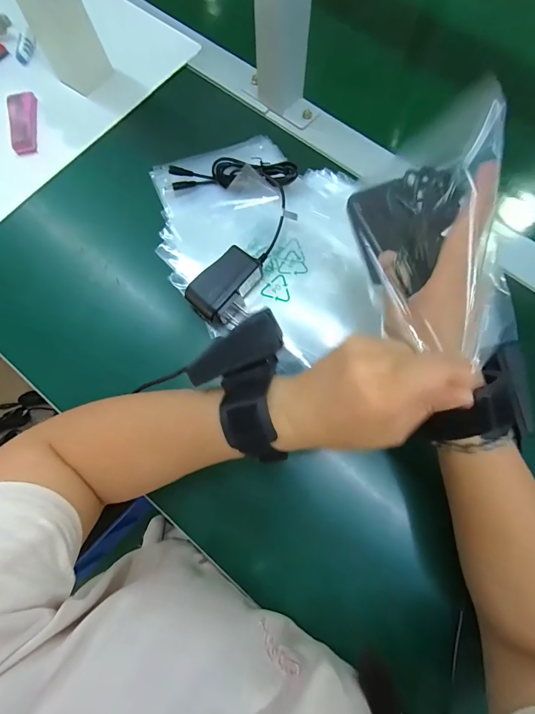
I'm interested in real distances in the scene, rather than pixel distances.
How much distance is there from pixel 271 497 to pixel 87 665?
19.2cm

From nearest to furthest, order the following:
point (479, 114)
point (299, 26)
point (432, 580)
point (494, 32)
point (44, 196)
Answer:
point (479, 114)
point (432, 580)
point (299, 26)
point (44, 196)
point (494, 32)

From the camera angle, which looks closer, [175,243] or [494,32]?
[175,243]

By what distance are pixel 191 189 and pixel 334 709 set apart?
0.450 m

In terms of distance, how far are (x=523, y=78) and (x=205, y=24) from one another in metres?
1.470

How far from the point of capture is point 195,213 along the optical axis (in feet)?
1.265

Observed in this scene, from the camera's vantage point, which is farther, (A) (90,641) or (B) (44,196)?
(B) (44,196)

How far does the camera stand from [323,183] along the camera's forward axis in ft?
1.265

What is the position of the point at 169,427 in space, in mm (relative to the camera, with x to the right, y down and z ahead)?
(-83, 59, 293)

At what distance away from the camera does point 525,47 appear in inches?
23.21

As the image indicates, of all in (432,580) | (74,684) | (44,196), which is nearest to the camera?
(74,684)

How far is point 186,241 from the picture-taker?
37.8cm

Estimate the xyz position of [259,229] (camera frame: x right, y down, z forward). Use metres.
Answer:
(-0.009, -0.138, 0.376)

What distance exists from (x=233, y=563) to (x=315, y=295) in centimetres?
25.9

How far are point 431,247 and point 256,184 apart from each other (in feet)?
0.743

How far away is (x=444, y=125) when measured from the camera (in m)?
0.206

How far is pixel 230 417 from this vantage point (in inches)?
8.96

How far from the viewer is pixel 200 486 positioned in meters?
0.309

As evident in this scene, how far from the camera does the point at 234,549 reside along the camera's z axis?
0.305m

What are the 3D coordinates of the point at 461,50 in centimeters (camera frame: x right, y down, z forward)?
(35.9, -56.7, 64.1)

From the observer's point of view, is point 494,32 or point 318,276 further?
point 494,32

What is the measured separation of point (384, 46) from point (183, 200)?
60.0 centimetres

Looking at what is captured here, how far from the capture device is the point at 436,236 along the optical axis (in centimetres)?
22.3
